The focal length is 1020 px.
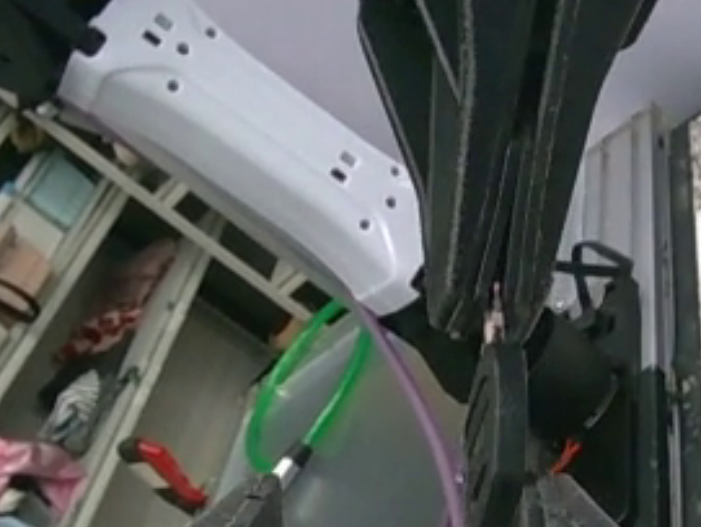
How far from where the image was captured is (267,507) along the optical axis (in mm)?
131

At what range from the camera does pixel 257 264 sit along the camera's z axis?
2.907m

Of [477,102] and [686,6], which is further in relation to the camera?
[686,6]

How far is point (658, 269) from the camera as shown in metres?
0.630

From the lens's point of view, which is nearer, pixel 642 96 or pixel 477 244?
pixel 477 244

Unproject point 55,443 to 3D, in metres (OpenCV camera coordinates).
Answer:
(-0.694, 0.428, 2.436)

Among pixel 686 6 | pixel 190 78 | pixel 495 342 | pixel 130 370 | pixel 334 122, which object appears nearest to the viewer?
pixel 495 342

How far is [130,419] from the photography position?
2.463 metres

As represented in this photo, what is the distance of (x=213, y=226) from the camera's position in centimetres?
288.0

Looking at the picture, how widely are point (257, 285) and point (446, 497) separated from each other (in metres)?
2.269

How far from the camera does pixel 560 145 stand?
16.2cm

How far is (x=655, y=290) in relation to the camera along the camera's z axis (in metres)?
0.618

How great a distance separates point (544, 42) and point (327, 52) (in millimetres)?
650

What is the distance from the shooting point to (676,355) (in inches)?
22.08

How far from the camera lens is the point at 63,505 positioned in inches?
88.70

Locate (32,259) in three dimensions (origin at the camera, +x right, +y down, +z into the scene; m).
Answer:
(-0.759, -0.004, 2.522)

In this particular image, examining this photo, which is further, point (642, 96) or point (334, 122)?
point (642, 96)

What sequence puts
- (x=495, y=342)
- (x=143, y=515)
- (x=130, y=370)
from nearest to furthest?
(x=495, y=342) < (x=143, y=515) < (x=130, y=370)

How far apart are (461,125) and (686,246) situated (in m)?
0.493

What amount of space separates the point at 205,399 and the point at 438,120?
2757 millimetres

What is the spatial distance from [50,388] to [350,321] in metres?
1.849

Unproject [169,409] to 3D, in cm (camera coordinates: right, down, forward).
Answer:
(-48.9, 40.0, 278.9)

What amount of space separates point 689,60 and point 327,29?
271mm
